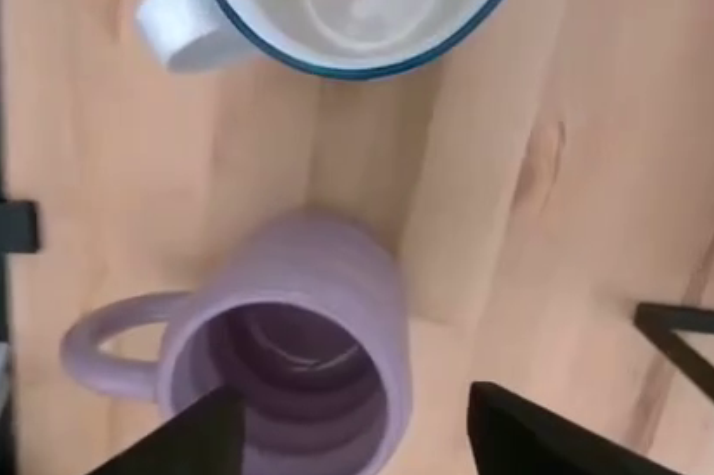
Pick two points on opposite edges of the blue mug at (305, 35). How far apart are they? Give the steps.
Actual span ≈ 8.6 cm
Edge pixels: (144, 35), (467, 35)
Span in the image = 467 - 144 = 323 px
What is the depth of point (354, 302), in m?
0.170
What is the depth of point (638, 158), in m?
0.232
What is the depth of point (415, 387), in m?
0.282
